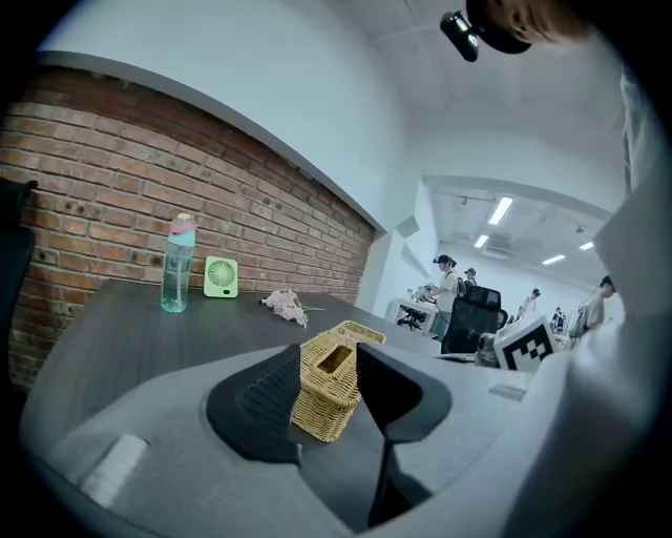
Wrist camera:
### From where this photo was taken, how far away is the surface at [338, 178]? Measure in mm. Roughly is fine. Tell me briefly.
I'd say 829mm.

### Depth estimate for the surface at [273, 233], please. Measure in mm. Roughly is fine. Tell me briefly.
It's roughly 761mm from the lens.

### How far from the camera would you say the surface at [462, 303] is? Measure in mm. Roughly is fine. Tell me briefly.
Maybe 1215mm.

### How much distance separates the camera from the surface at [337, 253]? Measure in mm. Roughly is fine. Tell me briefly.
Estimated at 1197mm.

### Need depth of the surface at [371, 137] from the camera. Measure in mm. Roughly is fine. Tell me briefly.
The surface at [371, 137] sits about 965mm away.

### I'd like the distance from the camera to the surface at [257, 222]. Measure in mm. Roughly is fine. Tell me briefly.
About 686mm from the camera.

